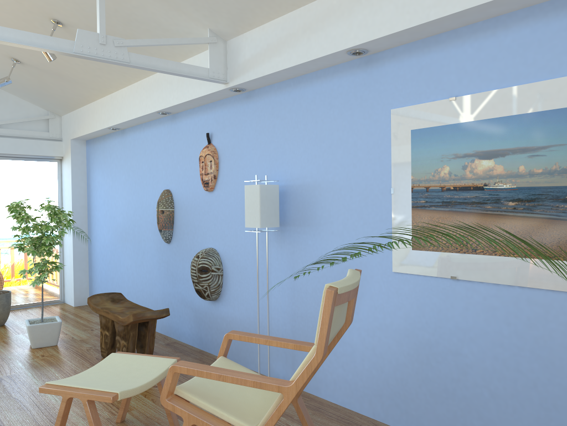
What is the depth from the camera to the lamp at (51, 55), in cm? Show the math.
Opposite edges: (55, 19), (47, 61)
True size across the line of sight ≈ 36.2 cm
Apparent size = √((55 - 47)² + (61 - 19)²) = 43 px
Focal length ≈ 490 px
Depth = focal length · true size / apparent size = 490 · 36.2 / 43 = 412.5 cm
